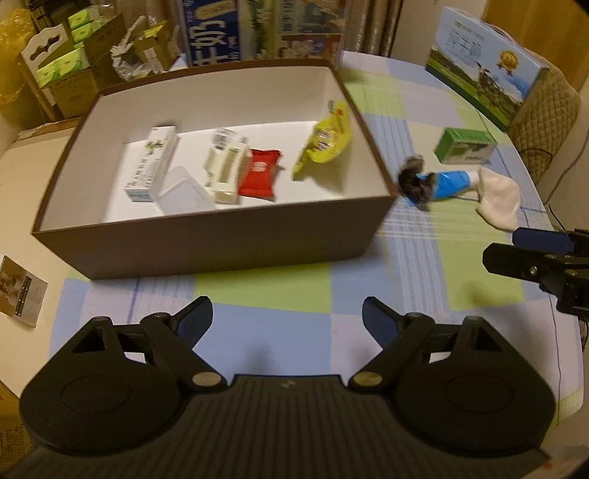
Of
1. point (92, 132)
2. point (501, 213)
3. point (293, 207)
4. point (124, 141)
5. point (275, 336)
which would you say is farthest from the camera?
point (124, 141)

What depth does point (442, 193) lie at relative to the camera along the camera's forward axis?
35.0 cm

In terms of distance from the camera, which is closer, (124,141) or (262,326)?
(262,326)

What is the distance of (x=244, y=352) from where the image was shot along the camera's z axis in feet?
0.822

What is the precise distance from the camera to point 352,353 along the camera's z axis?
25.2 cm

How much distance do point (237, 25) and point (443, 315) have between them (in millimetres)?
492

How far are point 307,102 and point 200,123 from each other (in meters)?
0.169

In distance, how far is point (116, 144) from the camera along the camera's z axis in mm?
361

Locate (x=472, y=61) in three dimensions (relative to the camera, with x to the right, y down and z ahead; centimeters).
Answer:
(42.6, -39.6, 43.1)

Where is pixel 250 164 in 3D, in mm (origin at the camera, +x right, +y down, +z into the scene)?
(-49, -90, 347)

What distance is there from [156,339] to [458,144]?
0.448 metres

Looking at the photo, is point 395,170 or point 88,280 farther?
point 395,170

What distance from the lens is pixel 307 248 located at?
26.5cm

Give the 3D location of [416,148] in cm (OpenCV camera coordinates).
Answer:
(21.5, -14.1, 40.5)

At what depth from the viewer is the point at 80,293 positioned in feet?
0.873

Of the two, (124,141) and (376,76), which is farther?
(376,76)

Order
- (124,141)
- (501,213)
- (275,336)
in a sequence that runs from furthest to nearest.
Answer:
(124,141) > (501,213) > (275,336)

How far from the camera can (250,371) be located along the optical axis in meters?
0.241

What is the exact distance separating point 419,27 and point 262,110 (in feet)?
3.372

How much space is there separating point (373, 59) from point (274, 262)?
59.1 centimetres

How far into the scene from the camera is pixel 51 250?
7.92 inches

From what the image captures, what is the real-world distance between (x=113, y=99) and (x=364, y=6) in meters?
1.341

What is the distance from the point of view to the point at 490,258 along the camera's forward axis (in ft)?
0.447
